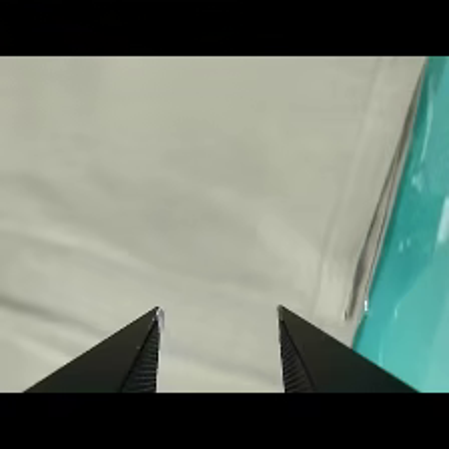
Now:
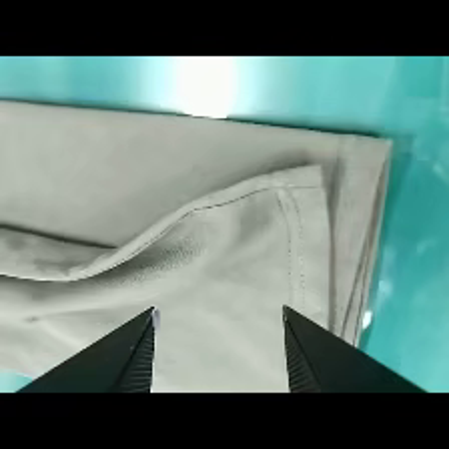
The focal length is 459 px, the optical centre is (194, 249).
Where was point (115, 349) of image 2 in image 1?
on the gripper
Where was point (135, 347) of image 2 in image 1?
on the gripper
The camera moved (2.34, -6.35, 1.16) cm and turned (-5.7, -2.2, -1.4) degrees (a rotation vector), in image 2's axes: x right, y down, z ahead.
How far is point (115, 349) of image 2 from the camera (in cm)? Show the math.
In image 1: it moves with the camera, so can't triangulate
Estimated depth ≈ 12.9 cm
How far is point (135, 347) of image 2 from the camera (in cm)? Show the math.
In image 1: it moves with the camera, so can't triangulate
Estimated depth ≈ 13.6 cm
